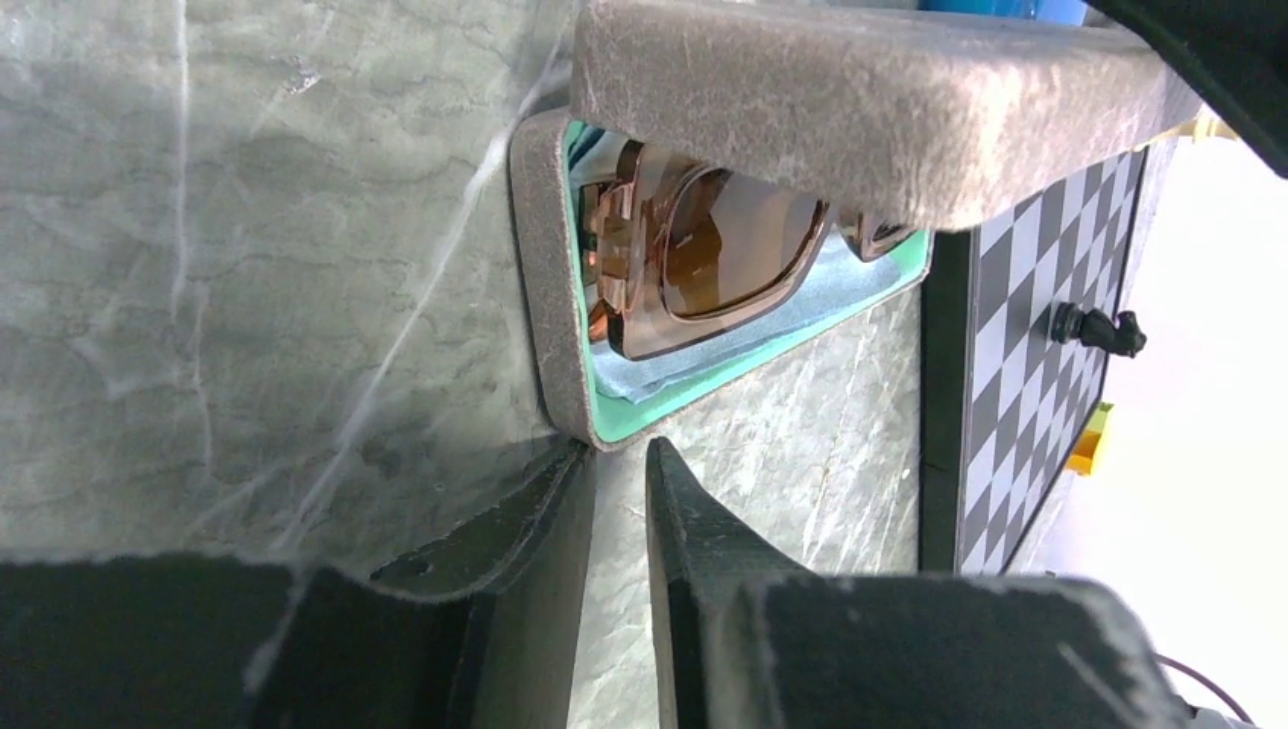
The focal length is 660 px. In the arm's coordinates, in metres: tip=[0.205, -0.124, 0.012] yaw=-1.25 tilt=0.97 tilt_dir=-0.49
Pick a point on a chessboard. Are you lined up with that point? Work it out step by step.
Chessboard: pixel (1012, 386)
Where the gripper would land, going straight down: (593, 436)
Error right in the image ≈ 0.262 m
Error up in the image ≈ -0.042 m (as if seen from straight overhead; perspective puts the point's pixel above the landing spot)
Image right, in the arm's axes = (cos(yaw), sin(yaw)) = (cos(-1.25), sin(-1.25)) = (0.315, -0.949)
Image up, in the arm's axes = (-sin(yaw), cos(yaw)) = (0.949, 0.315)
Move = error right × image right + error up × image up = 0.262 × (0.315, -0.949) + (-0.042) × (0.949, 0.315) = (0.043, -0.262) m
Goal = tip + move = (0.205, -0.124) + (0.043, -0.262) = (0.248, -0.386) m
Length of the move = √(0.043² + (-0.262)²) = 0.266 m
Lined up (within 0.02 m)? 0.266 ≥ 0.02, so no
